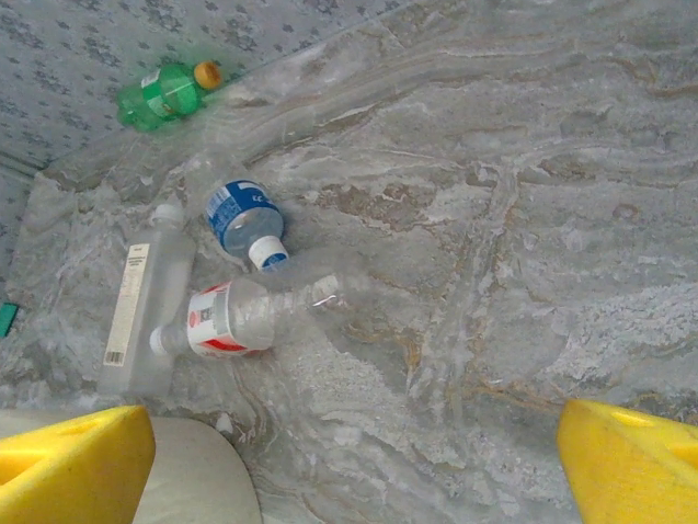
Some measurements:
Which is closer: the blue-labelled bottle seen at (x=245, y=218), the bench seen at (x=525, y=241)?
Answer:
The bench.
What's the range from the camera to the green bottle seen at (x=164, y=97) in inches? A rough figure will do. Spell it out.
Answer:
Twenty-one inches.
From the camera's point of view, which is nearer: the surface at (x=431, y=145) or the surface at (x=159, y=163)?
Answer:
The surface at (x=431, y=145).
